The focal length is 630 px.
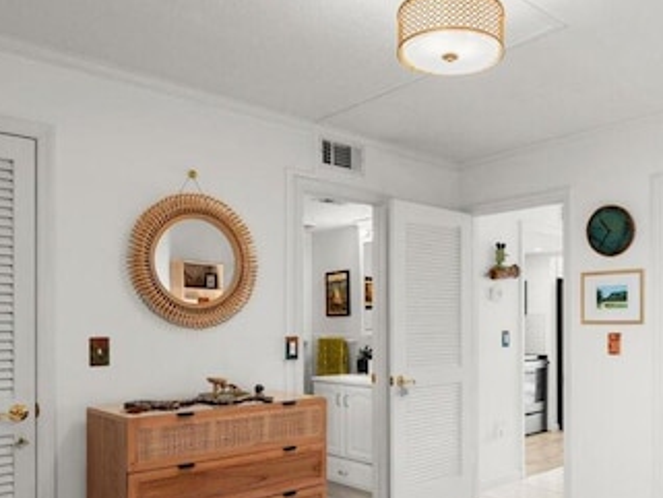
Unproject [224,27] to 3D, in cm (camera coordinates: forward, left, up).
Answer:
(281, 42, 89)

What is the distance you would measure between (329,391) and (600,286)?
8.27ft

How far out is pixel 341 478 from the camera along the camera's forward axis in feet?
16.7

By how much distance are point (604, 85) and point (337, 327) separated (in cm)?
386

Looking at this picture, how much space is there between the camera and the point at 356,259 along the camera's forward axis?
6334 mm

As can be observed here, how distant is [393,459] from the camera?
3.99 metres

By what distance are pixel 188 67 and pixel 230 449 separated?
1804 millimetres

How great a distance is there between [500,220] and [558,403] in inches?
129

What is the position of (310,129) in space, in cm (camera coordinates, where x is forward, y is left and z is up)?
(399, 10, 71)

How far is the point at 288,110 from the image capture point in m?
3.80

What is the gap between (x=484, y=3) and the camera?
1.95 m

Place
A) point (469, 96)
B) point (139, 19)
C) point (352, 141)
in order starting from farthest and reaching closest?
point (352, 141)
point (469, 96)
point (139, 19)

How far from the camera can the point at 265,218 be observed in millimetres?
3734

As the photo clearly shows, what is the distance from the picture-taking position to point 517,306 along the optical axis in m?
5.08

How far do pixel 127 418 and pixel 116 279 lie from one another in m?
0.79

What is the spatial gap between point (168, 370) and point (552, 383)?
528 cm

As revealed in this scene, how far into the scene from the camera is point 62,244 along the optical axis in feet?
10.1

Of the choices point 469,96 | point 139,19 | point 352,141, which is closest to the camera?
point 139,19

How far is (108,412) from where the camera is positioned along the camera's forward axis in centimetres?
286

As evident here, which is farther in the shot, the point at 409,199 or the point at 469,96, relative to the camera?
the point at 409,199

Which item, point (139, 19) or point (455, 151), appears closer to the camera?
point (139, 19)

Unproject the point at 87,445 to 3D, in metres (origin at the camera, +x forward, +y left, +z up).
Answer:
(3.01, 1.11, -0.92)

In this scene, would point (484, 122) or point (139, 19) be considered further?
point (484, 122)
